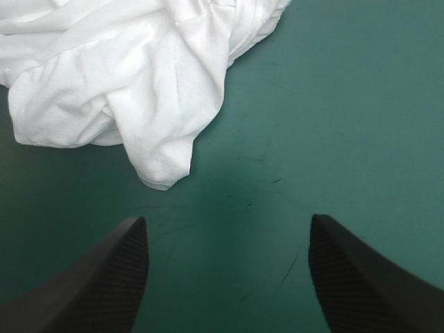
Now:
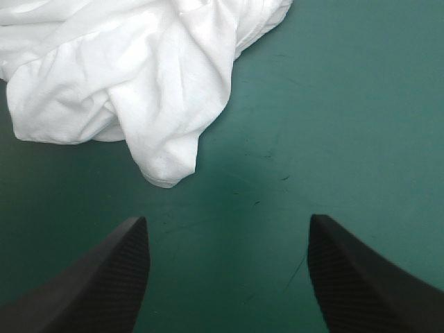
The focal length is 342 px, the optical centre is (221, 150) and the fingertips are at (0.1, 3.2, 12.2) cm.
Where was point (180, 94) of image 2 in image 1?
[176, 99]
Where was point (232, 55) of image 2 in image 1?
[226, 63]
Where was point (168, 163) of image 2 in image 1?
[164, 165]
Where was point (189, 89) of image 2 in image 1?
[183, 94]
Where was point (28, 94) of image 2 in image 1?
[29, 99]
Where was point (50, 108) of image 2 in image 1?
[50, 113]
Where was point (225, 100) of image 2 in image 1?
[219, 105]
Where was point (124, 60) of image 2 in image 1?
[122, 67]
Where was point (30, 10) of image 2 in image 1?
[33, 20]
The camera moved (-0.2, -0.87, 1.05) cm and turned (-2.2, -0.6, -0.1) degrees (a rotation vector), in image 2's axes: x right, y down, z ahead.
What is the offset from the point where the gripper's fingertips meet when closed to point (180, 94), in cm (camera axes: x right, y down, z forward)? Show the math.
Same point in image 1: (176, 99)
Lens distortion: small
With the camera's turn undone = (176, 99) rotated by (2.2, 0.6, 0.1) degrees = (179, 85)
Shift in y = 85 - 94 = -9 px, too small to triangulate
Depth ≈ 25.7 cm
Right of the camera = (x - centre x) × depth / focal length = (180 - 221) × 25.7 / 342 = -3.1 cm
Down from the camera = (y - centre y) × depth / focal length = (94 - 150) × 25.7 / 342 = -4.2 cm
Offset = (right, down, depth) - fingertips = (-3.1, -4.2, 25.7) - (0.1, 3.2, 12.2) = (-3.2, -7.4, 13.5) cm
Between the fingers? no
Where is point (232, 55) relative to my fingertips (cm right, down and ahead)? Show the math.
Same point in image 1: (226, 63)
Lens distortion: small
With the camera's turn undone = (226, 63) rotated by (2.2, 0.6, 0.1) degrees = (230, 49)
Shift in y = 49 - 55 = -6 px, too small to triangulate
Depth ≈ 26.8 cm
Right of the camera = (x - centre x) × depth / focal length = (232 - 221) × 26.8 / 342 = 0.9 cm
Down from the camera = (y - centre y) × depth / focal length = (55 - 150) × 26.8 / 342 = -7.4 cm
Offset = (right, down, depth) - fingertips = (0.9, -7.4, 26.8) - (0.1, 3.2, 12.2) = (0.8, -10.6, 14.6) cm
Between the fingers? no
